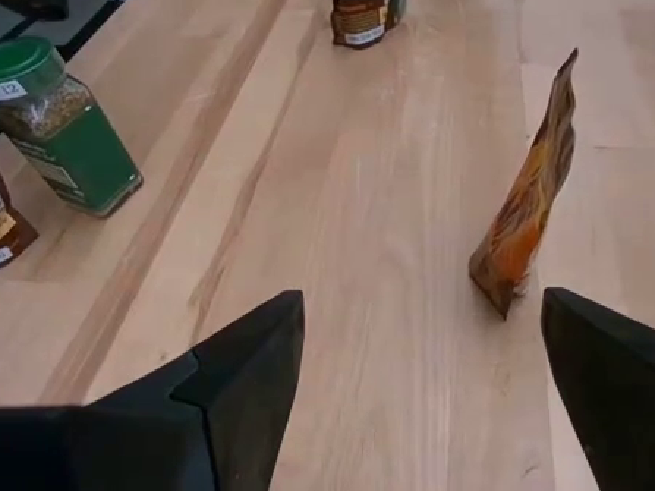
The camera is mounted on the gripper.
Q1. When adding a border on one side to centre the orange-brown packet seen at (501, 257), which side is left without a border, right or left?
(A) left
(B) right
A1. A

Q2. Scanning the image from right to left, is the orange-brown packet seen at (501, 257) passed before the green-lidded jar seen at (46, 112)?
(A) no
(B) yes
A2. B

Q3. Pulling the green-lidded jar seen at (46, 112) toward the side edge of the photo it's closest to: right or left?
(A) right
(B) left
A3. B

